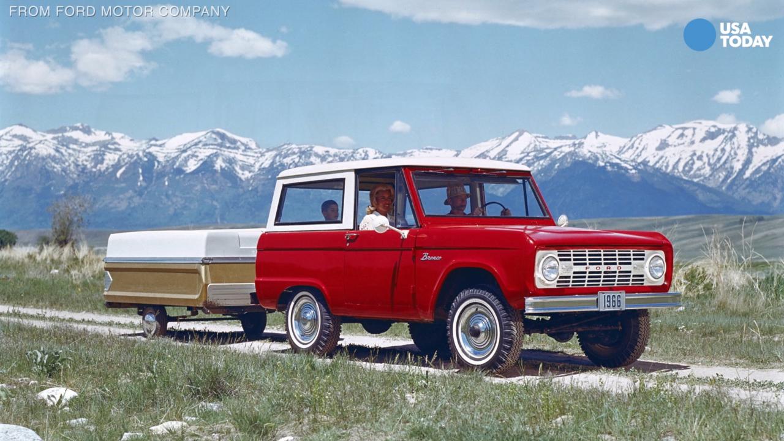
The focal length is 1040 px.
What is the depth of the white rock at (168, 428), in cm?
769.5
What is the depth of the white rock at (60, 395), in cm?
910.5
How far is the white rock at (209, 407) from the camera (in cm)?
840.6
